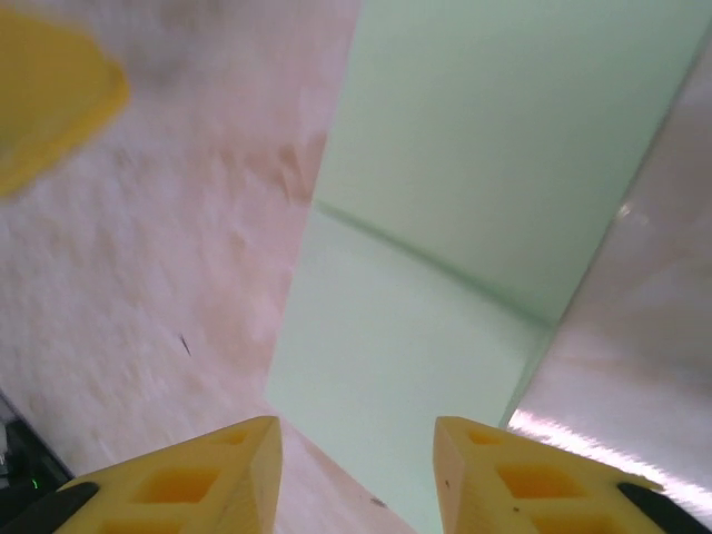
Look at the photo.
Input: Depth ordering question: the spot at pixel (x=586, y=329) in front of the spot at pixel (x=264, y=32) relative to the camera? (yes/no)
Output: Yes
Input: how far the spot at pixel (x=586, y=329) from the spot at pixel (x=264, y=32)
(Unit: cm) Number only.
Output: 15.4
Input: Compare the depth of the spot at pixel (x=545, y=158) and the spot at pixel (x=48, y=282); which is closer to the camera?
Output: spot at pixel (x=545, y=158)
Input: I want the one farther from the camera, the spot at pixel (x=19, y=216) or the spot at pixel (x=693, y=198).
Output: spot at pixel (x=19, y=216)
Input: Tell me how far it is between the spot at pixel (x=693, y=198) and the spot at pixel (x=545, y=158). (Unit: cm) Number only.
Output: 3.4
